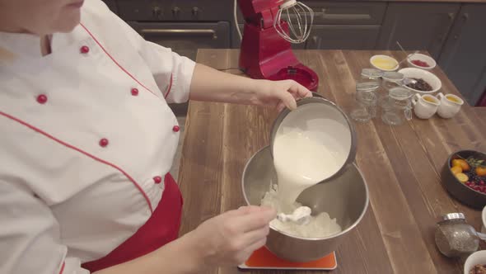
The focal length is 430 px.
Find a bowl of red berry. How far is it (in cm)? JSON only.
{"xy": [421, 61], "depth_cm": 121.7}
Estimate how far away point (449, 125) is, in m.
1.033
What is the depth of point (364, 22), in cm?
171.0
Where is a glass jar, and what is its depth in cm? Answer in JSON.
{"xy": [455, 236], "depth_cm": 75.5}
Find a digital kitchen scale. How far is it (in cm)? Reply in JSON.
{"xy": [279, 263], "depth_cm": 74.7}
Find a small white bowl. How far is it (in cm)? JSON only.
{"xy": [424, 77], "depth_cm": 114.5}
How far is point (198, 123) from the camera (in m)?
1.007
